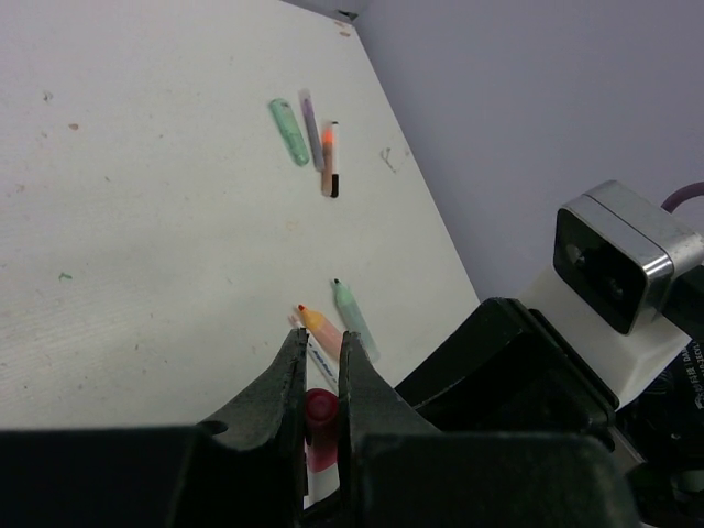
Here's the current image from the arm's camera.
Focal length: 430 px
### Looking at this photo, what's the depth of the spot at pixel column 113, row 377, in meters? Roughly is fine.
Roughly 0.30 meters

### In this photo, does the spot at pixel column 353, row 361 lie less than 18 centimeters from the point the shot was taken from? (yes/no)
Yes

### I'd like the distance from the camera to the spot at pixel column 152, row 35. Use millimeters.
Roughly 422 millimeters

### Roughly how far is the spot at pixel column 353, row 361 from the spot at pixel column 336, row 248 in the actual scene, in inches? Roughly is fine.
Roughly 16 inches

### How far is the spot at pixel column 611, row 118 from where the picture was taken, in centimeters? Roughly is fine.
Roughly 62 centimeters

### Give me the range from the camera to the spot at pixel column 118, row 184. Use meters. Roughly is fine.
Roughly 0.35 meters

